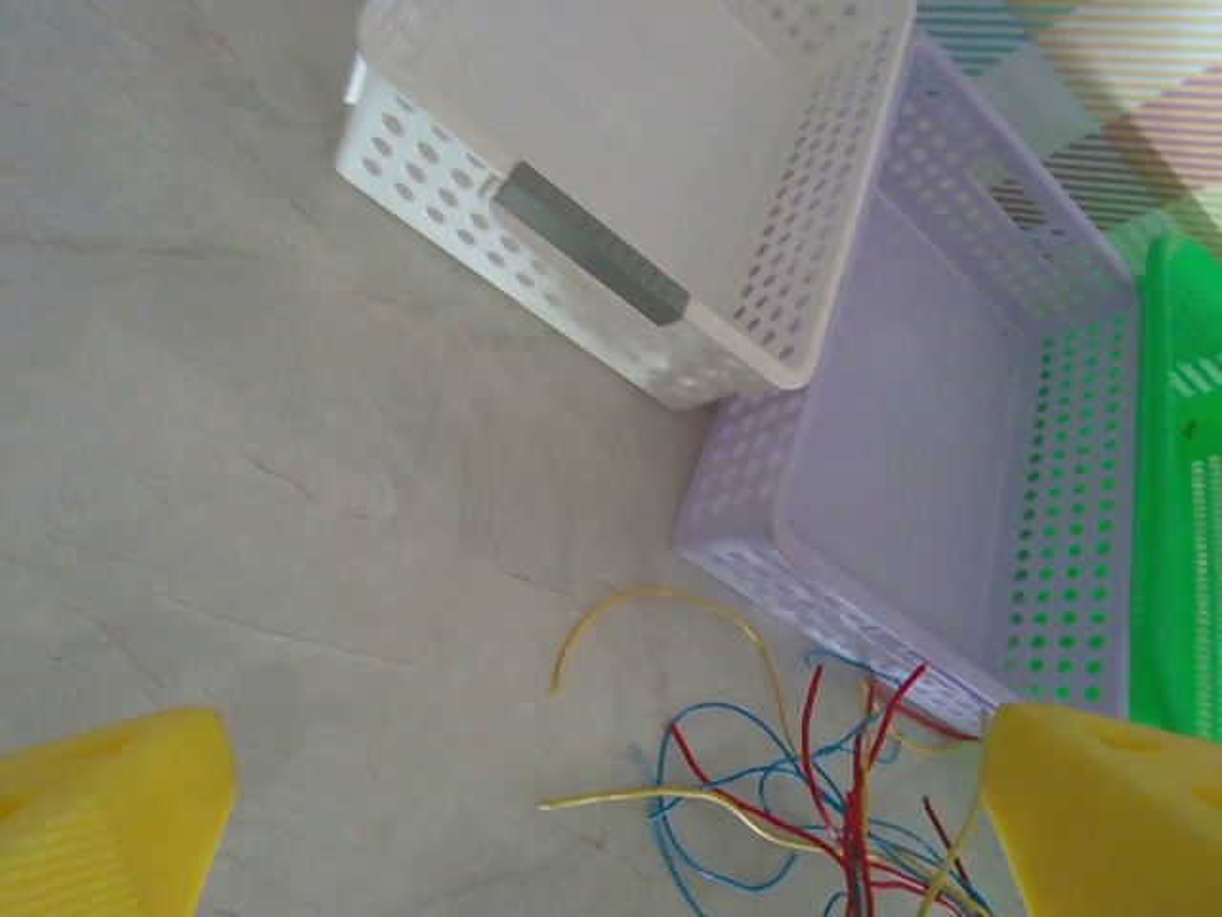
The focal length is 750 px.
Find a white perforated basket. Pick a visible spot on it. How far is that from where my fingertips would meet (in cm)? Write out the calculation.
Where the fingertips would meet: pixel (606, 744), depth ≈ 9.3 cm
White perforated basket: pixel (575, 287), depth ≈ 29.7 cm
Forward = object depth − fingertip depth = 29.7 − 9.3 = 20.4 cm
Right of the fingertips ≈ -1.0 cm
Down from the fingertips ≈ -10.4 cm
Total distance = √(forward² + right² + down²) = √(20.4² + (-1.0)² + (-10.4)²) = 22.9 cm
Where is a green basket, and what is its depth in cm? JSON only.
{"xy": [1175, 518], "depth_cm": 42.0}
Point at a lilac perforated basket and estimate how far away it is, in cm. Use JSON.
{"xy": [802, 575], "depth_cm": 28.7}
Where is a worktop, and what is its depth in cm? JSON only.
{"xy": [231, 383], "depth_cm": 26.9}
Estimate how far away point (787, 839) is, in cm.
35.6
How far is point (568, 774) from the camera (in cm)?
30.5
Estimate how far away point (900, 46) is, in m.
0.402
